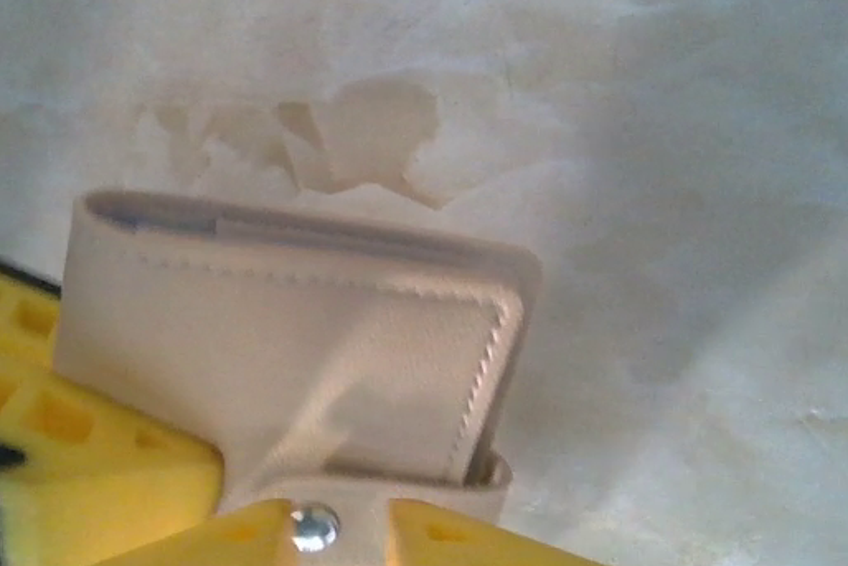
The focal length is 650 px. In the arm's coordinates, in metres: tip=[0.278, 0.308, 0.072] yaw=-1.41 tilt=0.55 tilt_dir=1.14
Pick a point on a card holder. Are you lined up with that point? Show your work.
Card holder: pixel (287, 355)
Where the gripper would land: (389, 481)
Error right in the picture ≈ -0.012 m
Error up in the picture ≈ 0.023 m
Picture right, in the arm's axes = (cos(yaw), sin(yaw)) = (cos(-1.41), sin(-1.41)) = (0.160, -0.987)
Picture up, in the arm's axes = (-sin(yaw), cos(yaw)) = (0.987, 0.160)
Move = error right * picture right + error up * picture up = -0.012 * (0.160, -0.987) + 0.023 * (0.987, 0.160) = (0.021, 0.016) m
Goal = tip + move = (0.278, 0.308) + (0.021, 0.016) = (0.299, 0.324) m
Distance to move = sqrt(0.021^2 + 0.016^2) = 0.026 m
Lined up (within 0.02 m)? 0.026 >= 0.02, so no
